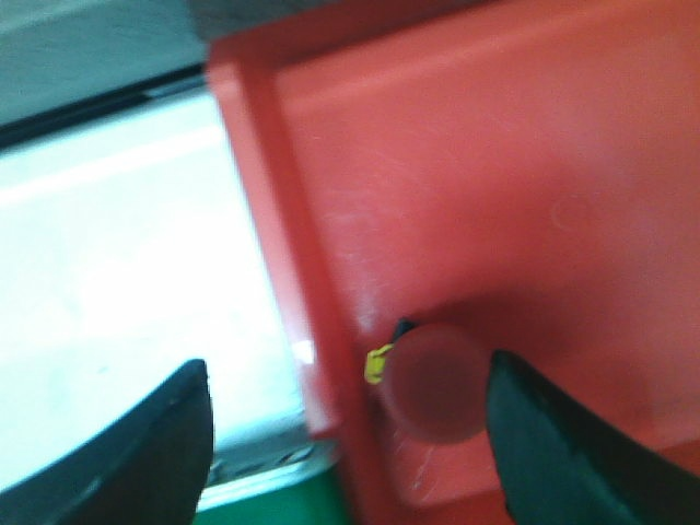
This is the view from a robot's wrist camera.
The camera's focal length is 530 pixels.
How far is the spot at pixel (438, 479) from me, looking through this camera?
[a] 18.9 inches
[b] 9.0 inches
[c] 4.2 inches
[b] 9.0 inches
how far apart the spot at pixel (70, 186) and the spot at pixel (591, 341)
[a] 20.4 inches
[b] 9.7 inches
[b] 9.7 inches
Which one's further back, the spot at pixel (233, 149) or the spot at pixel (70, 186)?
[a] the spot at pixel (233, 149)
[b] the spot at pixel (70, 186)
[b] the spot at pixel (70, 186)
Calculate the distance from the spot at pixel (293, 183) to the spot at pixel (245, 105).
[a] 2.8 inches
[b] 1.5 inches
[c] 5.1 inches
[b] 1.5 inches
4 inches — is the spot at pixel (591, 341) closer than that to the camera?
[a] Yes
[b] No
[b] No
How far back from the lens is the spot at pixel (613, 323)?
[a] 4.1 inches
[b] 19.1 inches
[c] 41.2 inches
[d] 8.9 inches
[d] 8.9 inches
